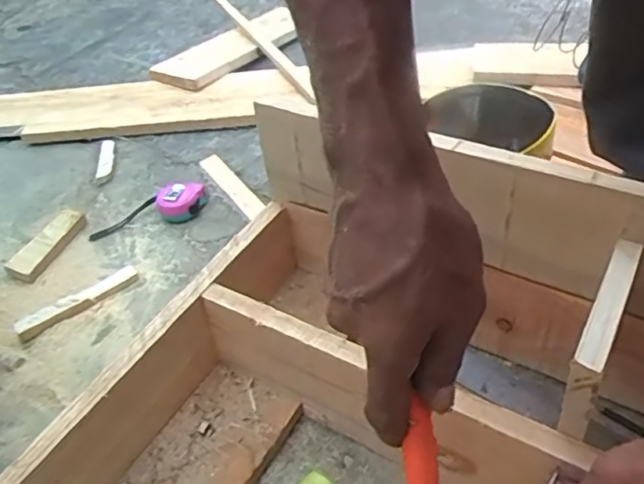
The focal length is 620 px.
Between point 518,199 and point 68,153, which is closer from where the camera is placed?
point 518,199

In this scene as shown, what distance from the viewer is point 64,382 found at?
640 mm

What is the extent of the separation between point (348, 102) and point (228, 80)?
79.8cm

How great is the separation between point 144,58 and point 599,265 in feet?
3.156

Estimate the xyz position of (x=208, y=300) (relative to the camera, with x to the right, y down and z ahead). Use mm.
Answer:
(-102, 52, 555)

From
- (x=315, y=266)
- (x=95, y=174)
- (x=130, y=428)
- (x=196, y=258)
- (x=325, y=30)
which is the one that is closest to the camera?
(x=325, y=30)

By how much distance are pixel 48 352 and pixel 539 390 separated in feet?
1.656

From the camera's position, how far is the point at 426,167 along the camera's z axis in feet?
0.906

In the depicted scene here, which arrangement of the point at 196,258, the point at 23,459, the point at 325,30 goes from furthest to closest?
1. the point at 196,258
2. the point at 23,459
3. the point at 325,30

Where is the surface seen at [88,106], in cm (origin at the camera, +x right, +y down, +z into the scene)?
(-38.7, -22.4, 101.2)

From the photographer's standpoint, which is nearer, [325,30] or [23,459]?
[325,30]

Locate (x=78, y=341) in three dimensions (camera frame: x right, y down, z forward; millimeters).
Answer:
(-267, 108, 680)

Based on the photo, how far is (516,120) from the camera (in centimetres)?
64.1

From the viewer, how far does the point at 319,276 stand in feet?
2.233

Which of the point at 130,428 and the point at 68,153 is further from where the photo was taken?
the point at 68,153

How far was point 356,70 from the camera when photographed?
0.268m

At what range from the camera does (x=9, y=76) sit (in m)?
1.157

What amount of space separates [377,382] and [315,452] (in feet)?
0.962

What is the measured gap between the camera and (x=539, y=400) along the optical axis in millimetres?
587

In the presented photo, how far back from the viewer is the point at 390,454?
1.827 feet

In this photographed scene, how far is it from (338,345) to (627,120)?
28.3cm

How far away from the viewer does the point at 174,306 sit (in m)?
0.548

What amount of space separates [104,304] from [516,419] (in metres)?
0.475
